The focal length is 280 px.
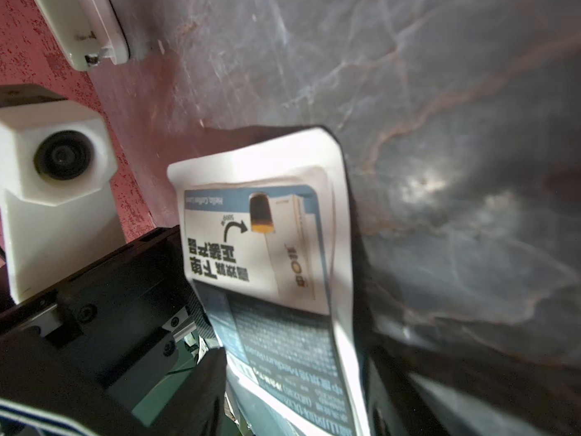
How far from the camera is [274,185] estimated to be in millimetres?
88

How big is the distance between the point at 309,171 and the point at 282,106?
20 millimetres

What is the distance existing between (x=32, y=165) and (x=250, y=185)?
80mm

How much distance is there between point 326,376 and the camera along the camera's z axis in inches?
3.91

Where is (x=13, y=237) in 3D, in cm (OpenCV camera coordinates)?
(-11.4, 0.8, 11.5)

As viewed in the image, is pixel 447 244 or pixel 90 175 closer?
pixel 447 244

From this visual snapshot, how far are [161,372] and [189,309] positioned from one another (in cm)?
3.4

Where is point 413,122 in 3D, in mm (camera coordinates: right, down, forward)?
(23, -17, 52)

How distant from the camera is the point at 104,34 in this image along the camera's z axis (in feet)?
0.595

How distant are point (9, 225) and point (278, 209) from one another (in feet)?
0.367

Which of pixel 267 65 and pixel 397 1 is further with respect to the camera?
pixel 267 65

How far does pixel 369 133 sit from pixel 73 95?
0.666 m

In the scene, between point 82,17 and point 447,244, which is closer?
point 447,244

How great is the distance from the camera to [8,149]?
3.76 inches

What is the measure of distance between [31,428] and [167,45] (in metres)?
0.157

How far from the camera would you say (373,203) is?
0.069 metres

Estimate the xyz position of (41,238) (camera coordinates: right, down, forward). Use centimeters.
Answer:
(-11.0, 0.8, 12.4)

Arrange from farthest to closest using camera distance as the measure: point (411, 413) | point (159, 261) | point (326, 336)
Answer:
point (159, 261)
point (326, 336)
point (411, 413)

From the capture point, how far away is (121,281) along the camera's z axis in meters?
0.139

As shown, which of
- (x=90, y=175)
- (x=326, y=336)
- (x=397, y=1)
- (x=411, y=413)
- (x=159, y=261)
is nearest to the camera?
(x=397, y=1)

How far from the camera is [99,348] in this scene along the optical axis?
0.439 feet

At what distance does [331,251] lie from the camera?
0.267 ft

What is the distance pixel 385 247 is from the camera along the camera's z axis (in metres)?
0.072
